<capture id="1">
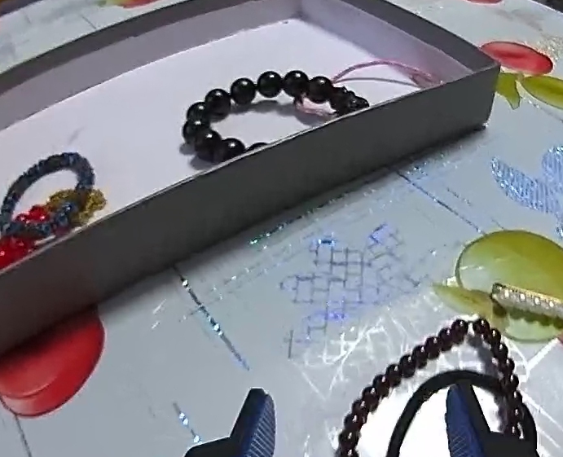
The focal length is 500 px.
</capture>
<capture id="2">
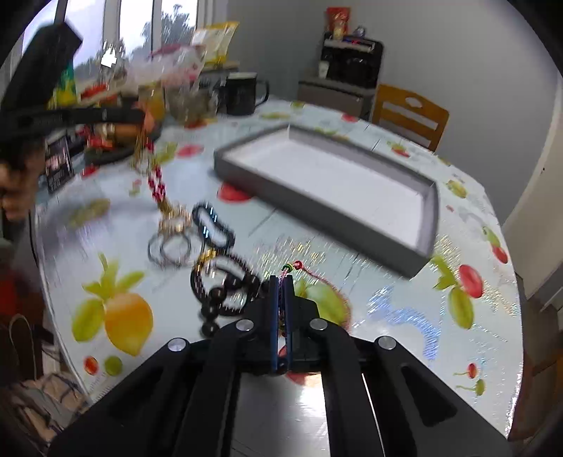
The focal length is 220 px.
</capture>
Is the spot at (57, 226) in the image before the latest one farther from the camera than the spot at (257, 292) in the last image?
Yes
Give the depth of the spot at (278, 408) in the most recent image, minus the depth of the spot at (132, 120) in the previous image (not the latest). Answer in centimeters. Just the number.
-16.2
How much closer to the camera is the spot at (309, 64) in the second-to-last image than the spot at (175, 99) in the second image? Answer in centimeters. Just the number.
12.3
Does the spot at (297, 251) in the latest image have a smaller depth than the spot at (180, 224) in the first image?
No
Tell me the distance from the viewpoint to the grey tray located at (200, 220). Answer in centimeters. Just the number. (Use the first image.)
18.3
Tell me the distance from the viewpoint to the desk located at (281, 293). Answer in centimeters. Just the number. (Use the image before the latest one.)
17.7
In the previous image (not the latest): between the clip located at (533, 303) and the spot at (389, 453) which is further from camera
clip located at (533, 303)
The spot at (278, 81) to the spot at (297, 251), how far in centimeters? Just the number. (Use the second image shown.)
157.3
